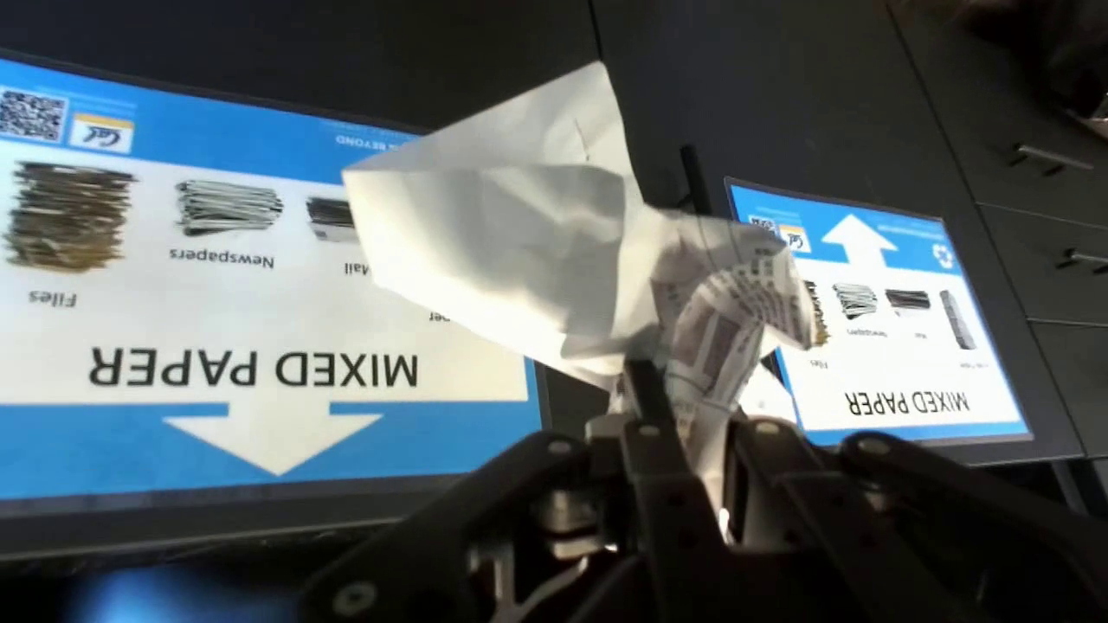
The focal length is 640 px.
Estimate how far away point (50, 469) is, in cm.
26.7
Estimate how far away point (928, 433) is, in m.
0.505
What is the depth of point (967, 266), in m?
0.630
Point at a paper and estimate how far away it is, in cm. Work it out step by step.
Location: (513, 234)
Edges: (433, 134), (758, 364)
Size in pixels = √((758 − 433)² + (364 − 134)²) = 398 px
Actual size ≈ 9.6 cm
Distance from the camera = focal length × actual size ÷ size in pixels = 640 × 9.6 ÷ 398 = 15.4 cm
